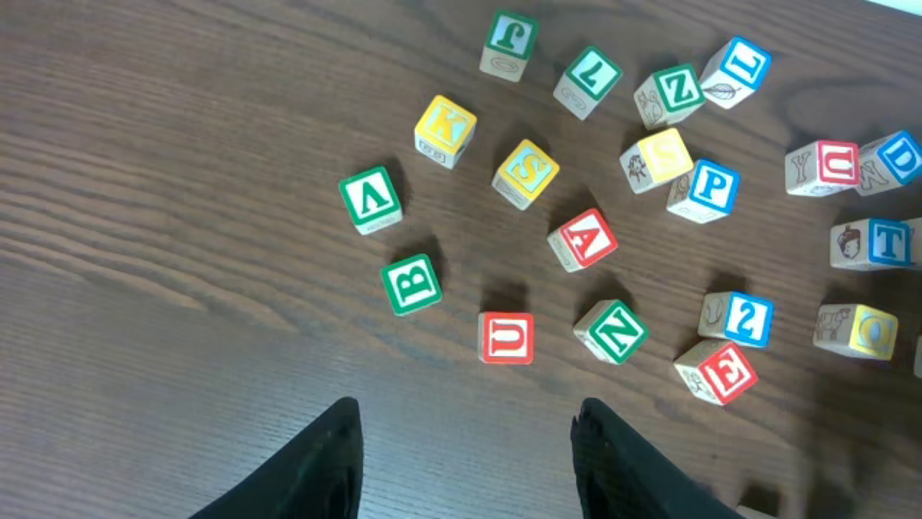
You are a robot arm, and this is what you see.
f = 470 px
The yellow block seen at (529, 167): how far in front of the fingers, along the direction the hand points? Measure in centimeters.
22.0 centimeters
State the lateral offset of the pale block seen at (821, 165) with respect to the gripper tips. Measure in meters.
right 0.242 meters
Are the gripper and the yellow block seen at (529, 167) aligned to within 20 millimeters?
no
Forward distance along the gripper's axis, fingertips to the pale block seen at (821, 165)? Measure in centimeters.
24.0 centimeters
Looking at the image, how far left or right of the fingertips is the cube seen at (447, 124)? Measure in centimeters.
left 1.1 centimeters
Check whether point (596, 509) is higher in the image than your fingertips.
no
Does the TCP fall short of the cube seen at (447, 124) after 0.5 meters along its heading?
no
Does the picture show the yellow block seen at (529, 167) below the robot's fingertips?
no
